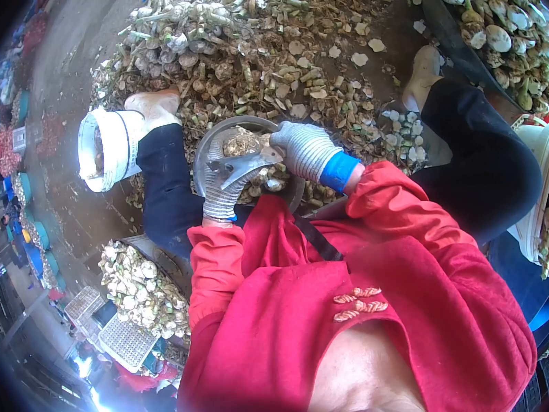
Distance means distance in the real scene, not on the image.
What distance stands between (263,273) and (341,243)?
0.12 meters

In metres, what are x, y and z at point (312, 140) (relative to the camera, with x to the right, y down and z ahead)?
(0.058, -0.101, 0.313)

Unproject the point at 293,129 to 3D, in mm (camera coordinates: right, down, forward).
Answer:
(30, -122, 324)

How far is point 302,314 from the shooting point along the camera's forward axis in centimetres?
19.1

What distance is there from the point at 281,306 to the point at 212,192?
203 millimetres

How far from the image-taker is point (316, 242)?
1.023ft

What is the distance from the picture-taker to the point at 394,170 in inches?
10.31

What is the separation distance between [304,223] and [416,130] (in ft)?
1.56

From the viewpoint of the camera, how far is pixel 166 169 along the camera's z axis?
0.49 meters

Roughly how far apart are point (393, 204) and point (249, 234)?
282 mm

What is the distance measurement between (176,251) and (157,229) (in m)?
0.07

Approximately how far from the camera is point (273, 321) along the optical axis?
19.0 cm

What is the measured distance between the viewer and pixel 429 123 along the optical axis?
356 mm

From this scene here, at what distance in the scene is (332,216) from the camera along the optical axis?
45.6 centimetres

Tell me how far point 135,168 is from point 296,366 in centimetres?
69.9

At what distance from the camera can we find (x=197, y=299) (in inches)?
11.97

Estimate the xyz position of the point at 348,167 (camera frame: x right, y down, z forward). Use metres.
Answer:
(0.108, -0.057, 0.295)

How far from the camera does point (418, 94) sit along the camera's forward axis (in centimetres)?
36.1
